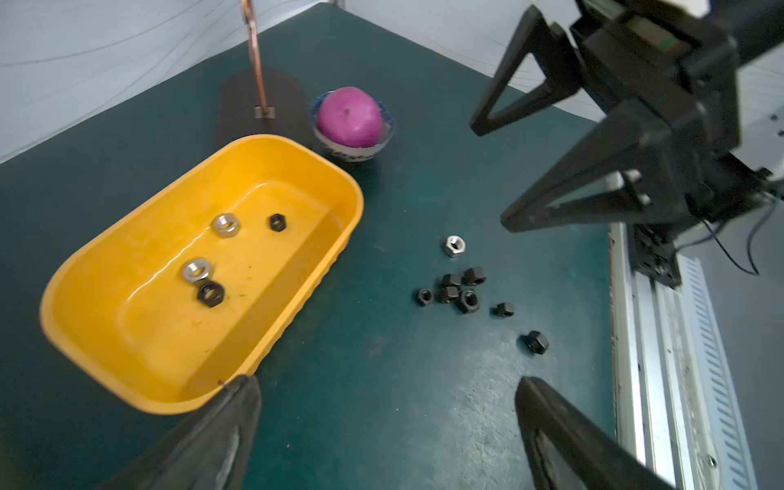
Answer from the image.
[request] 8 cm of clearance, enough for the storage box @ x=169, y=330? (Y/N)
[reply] N
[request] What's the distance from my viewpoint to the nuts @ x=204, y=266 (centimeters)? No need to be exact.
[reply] 28
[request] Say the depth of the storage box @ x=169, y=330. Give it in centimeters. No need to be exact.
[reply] 25
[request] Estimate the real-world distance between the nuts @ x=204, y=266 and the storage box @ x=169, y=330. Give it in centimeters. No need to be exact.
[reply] 6
